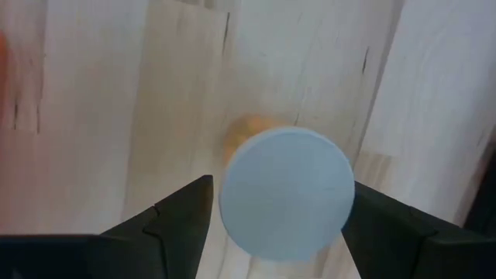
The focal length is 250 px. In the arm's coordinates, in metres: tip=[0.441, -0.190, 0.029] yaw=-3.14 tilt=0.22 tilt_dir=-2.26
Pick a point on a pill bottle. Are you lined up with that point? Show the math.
Pill bottle: pixel (287, 192)
Spot straight below the gripper: (273, 184)
Offset right in the image: about -0.003 m
Offset up in the image: about 0.008 m (measured in the arm's xy plane; from this camera angle, the point appears below the landing spot)
Image right, in the arm's axes = (cos(yaw), sin(yaw)) = (cos(-3.14), sin(-3.14)) = (-1.000, -0.002)
Image up, in the arm's axes = (-sin(yaw), cos(yaw)) = (0.002, -1.000)
Move = offset right * image right + offset up * image up = -0.003 * (-1.000, -0.002) + 0.008 * (0.002, -1.000) = (0.003, -0.008) m
Goal = tip + move = (0.441, -0.190) + (0.003, -0.008) = (0.444, -0.198) m
Length of the move = sqrt(0.003^2 + (-0.008)^2) = 0.009 m
Lined up (within 0.02 m)? 0.009 < 0.02, so yes
